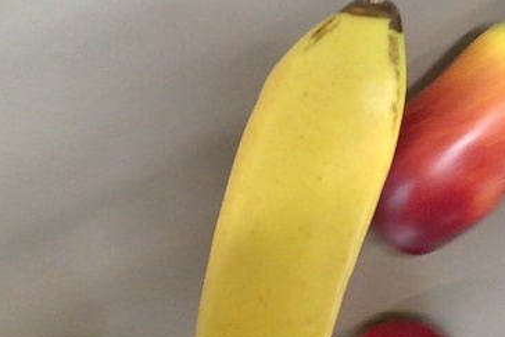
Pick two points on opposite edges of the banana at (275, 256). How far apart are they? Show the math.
Real span ~ 3.3 cm
Endpoints: (212, 241), (349, 275)
Span in the image = sqrt((349 - 212)**2 + (275 - 241)**2) = 141 px
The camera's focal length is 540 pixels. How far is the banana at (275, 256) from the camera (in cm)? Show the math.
Depth = focal length * real span / span in the image = 540 * 3.3 / 141 = 12.6 cm
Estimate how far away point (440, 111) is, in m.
0.24
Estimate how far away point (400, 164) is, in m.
0.25
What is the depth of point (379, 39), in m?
0.12
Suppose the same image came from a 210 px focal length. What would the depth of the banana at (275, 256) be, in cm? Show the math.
Depth = focal length * real span / span in the image = 210 * 3.3 / 141 = 4.9 cm
